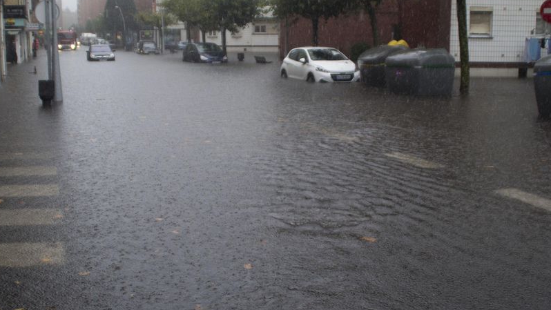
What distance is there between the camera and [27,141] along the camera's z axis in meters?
11.0

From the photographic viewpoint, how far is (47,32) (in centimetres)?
1986

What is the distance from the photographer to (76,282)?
451 cm

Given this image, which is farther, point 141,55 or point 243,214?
point 141,55

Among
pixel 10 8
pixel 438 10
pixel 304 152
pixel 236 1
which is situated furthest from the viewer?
pixel 236 1

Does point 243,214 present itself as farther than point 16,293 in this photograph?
Yes

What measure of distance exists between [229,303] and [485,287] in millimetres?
1584

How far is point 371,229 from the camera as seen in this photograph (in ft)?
18.9

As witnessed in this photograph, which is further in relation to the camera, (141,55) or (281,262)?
(141,55)

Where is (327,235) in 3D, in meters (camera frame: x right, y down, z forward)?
(0.41, 0.63, 5.59)

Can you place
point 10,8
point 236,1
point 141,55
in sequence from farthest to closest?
1. point 141,55
2. point 236,1
3. point 10,8

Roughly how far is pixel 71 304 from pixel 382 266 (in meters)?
2.03

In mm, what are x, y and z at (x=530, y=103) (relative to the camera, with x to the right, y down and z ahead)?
(6372, -1295, 17865)

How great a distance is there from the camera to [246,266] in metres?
4.84

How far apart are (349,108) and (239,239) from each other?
37.0 feet

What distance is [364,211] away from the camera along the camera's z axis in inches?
251

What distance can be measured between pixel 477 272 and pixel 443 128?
807 cm

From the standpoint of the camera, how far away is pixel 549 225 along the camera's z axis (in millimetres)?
5897

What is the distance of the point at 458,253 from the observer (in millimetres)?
5110

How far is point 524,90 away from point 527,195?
1693 centimetres

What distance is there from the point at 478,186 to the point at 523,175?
0.89 metres

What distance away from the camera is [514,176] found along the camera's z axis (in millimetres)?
8028

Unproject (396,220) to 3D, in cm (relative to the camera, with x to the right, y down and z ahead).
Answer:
(102, 55, 604)
